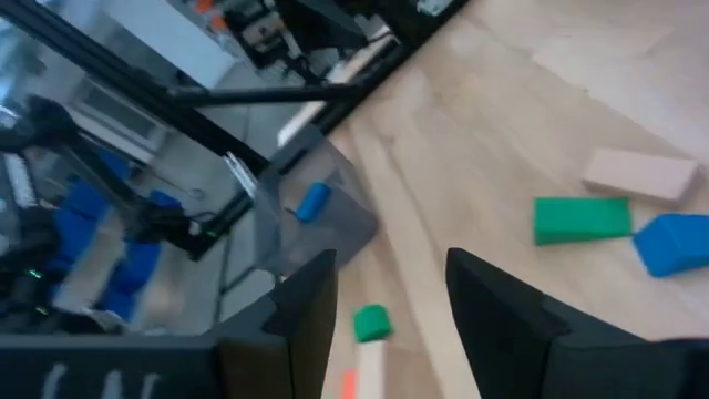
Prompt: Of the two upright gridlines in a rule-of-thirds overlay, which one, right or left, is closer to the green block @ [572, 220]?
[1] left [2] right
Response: [2]

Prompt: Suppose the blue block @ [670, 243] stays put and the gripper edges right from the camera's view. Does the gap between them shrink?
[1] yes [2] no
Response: [1]

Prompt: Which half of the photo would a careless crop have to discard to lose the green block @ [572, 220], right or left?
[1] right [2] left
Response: [1]

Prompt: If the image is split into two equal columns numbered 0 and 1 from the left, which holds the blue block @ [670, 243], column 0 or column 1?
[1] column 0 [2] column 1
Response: [2]

